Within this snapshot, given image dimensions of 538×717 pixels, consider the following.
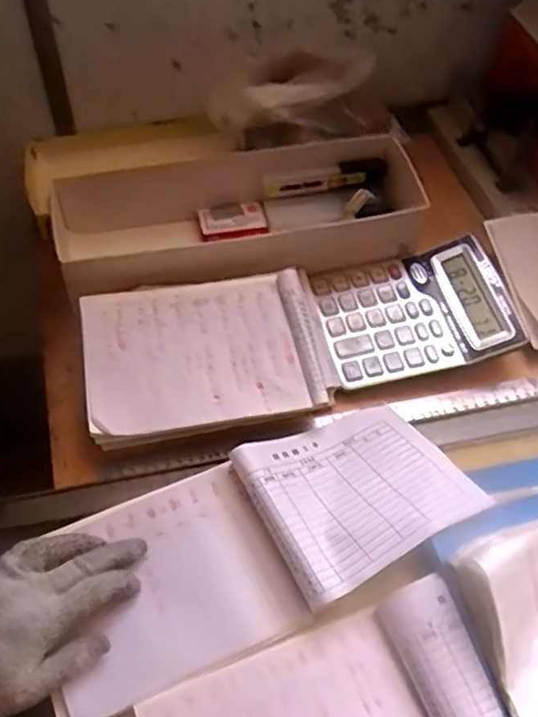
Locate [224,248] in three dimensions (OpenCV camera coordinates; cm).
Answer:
(-4.0, -9.6, 57.7)

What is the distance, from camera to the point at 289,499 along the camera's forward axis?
484 mm

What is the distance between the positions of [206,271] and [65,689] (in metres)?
0.358

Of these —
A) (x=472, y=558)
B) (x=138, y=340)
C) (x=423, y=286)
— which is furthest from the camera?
(x=423, y=286)

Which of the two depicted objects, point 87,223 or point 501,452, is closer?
point 501,452

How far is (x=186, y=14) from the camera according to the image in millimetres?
696

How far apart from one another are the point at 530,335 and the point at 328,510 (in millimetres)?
265

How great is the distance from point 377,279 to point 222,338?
0.172m

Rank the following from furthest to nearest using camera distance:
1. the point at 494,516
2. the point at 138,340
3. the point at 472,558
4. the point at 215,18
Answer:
the point at 215,18 > the point at 138,340 > the point at 494,516 > the point at 472,558

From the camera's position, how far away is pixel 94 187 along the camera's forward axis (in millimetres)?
638

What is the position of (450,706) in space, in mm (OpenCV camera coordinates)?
(117, 225, 415)

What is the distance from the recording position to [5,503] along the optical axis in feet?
1.627

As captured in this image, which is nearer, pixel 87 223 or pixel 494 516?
pixel 494 516

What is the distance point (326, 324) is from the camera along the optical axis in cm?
60.8

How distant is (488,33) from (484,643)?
650mm

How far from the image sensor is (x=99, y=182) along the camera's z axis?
0.637 meters

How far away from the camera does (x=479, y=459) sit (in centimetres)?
55.2

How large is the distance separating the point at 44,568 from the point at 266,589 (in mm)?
160

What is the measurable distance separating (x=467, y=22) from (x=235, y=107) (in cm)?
27.9

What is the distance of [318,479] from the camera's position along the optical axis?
1.677 feet

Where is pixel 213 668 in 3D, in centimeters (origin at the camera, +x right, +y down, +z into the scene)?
(-3.8, 21.5, 43.3)

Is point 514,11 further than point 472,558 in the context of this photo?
Yes

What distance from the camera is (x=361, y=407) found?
0.574 m
